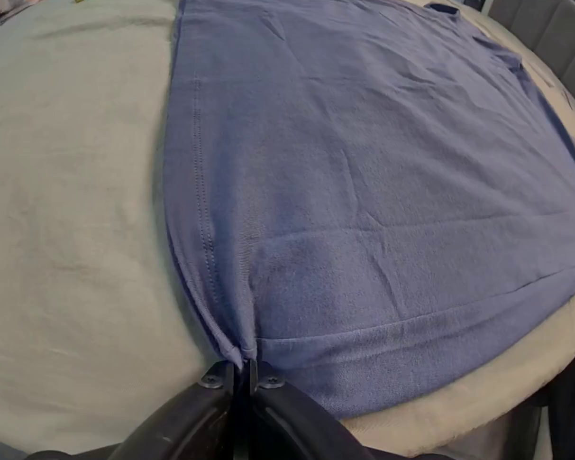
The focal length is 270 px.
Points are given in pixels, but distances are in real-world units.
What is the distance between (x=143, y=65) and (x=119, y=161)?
111mm

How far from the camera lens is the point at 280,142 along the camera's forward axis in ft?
0.538

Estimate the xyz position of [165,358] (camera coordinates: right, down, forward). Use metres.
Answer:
(-0.055, 0.060, 0.107)

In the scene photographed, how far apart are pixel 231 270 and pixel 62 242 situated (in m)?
0.099

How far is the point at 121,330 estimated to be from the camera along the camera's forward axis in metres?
0.105

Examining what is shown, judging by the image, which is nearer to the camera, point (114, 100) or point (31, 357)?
point (31, 357)

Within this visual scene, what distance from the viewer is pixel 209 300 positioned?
12.1 cm

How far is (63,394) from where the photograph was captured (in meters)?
0.085

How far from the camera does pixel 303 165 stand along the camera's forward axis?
160 mm

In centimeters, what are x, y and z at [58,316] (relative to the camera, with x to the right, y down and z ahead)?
(-11.5, 4.4, 9.8)

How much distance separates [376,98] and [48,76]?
322mm

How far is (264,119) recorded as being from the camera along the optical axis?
16.7 centimetres

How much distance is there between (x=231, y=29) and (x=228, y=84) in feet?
0.333

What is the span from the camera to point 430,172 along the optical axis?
7.29 inches

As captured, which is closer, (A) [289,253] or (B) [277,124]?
(A) [289,253]

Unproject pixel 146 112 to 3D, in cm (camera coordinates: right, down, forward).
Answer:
(-9.5, -8.5, 16.1)

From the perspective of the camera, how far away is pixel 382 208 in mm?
165

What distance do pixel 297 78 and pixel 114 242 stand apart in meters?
0.174

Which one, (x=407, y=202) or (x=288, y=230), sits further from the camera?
(x=407, y=202)

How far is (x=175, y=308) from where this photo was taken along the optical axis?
117 millimetres

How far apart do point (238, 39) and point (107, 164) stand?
17.2 cm
